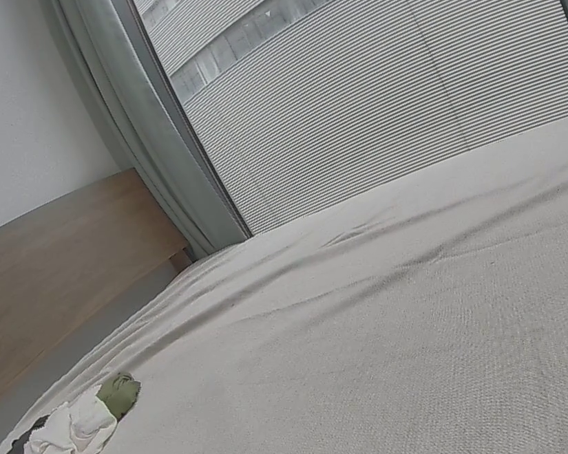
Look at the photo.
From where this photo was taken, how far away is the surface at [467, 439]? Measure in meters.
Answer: 0.148 meters
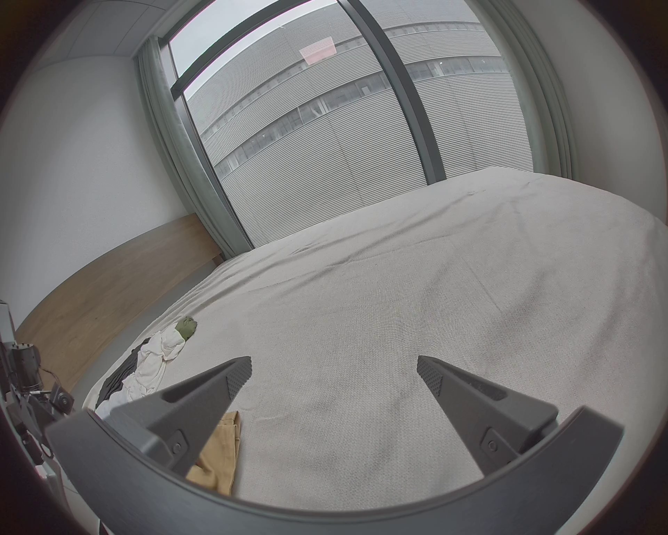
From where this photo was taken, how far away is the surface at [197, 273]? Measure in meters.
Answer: 1.123 meters
